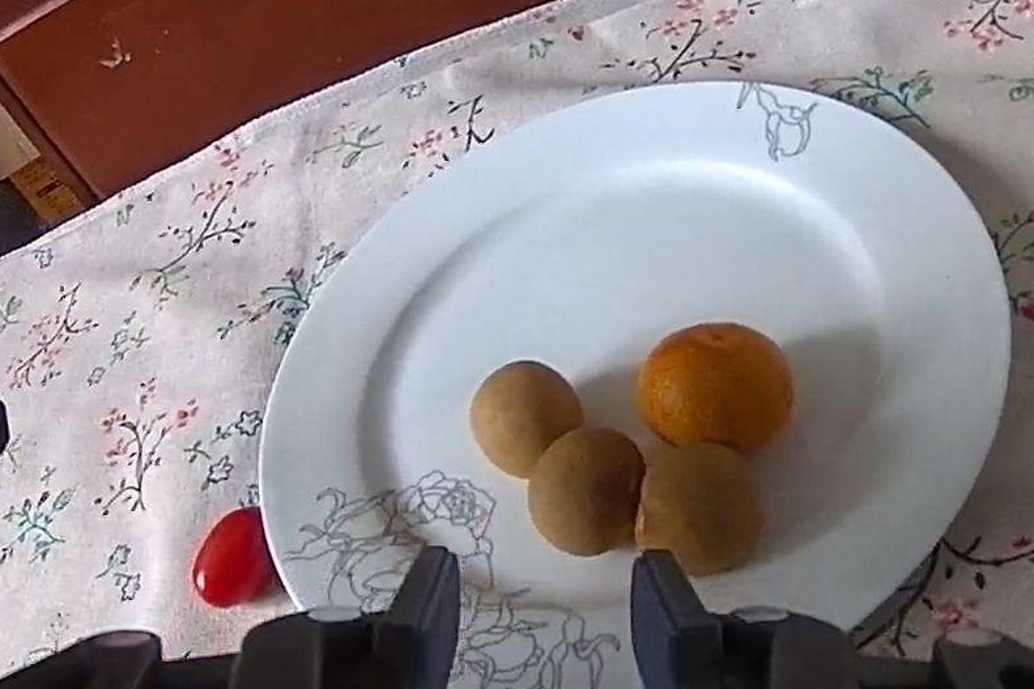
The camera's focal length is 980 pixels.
Input: I'm trying to figure out if the white plate at pixel x=630, y=216 or the brownish-yellow fruit at pixel x=587, y=481 is closer to the camera. Which?
Output: the brownish-yellow fruit
Input: Work out how far the red cherry tomato at pixel x=232, y=570 is from the camera's viewpoint. No need to be exact. Write numbers in words.
Output: ten inches
Input: distance camera the orange fruit at pixel x=718, y=381
No need to be exact. Write numbers in words.
Output: eight inches
